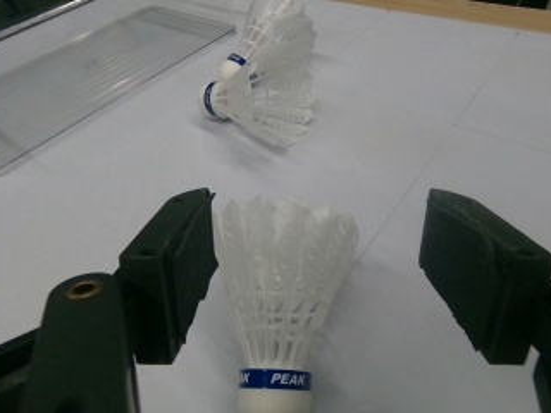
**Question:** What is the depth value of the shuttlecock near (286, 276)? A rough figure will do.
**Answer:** That's 5 inches.

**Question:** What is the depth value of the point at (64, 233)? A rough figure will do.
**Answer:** That's 9 inches.

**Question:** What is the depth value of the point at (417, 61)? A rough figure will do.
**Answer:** That's 12 inches.

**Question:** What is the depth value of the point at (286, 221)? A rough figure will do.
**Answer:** That's 5 inches.

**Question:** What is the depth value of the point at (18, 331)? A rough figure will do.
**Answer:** That's 7 inches.

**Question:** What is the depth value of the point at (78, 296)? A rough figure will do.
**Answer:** That's 3 inches.

